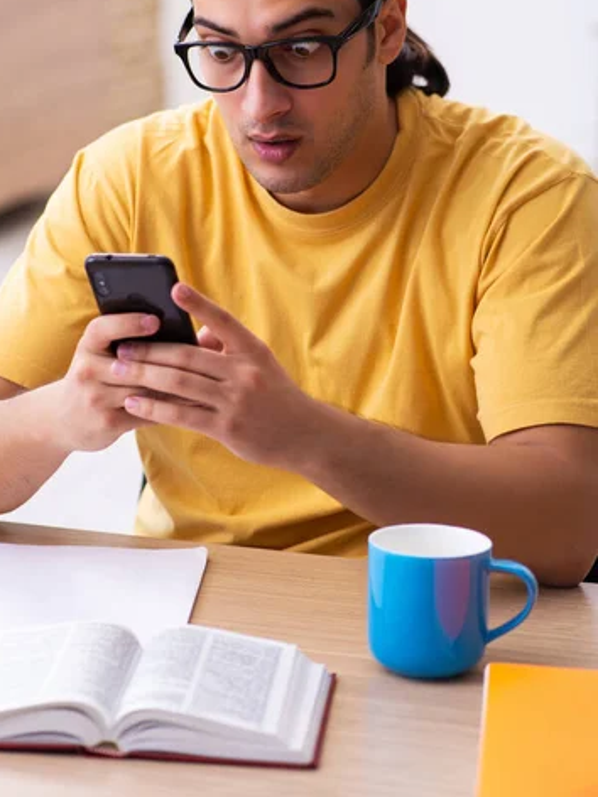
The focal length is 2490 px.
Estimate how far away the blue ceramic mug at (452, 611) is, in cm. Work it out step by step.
Opposite edges: (366, 601), (535, 601)
True size: about 11.9 cm
Size in the image = 535 - 366 = 169 px
Distance = focal length * true size / size in the image = 2490 * 11.9 / 169 = 175.3 cm
